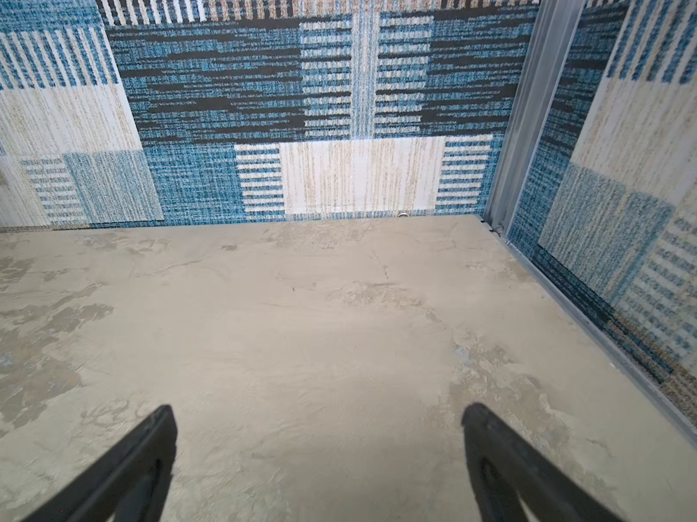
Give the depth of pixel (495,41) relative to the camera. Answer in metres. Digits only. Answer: 0.399
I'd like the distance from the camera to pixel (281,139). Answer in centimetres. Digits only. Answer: 43.7
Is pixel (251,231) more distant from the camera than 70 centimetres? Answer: Nope
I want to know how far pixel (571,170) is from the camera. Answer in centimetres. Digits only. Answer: 37.2
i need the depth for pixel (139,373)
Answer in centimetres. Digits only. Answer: 23.7
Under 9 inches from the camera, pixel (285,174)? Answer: Nope
